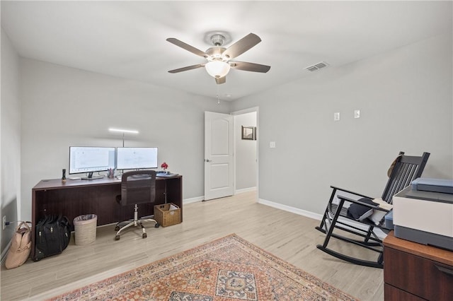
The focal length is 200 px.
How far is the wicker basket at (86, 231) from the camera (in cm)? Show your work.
Opposite edges: (84, 214), (84, 245)
Actual size ≈ 36.6 cm
Size in the image = 245 - 214 = 31 px
Depth = focal length * actual size / size in the image = 200 * 36.6 / 31 = 236.1 cm
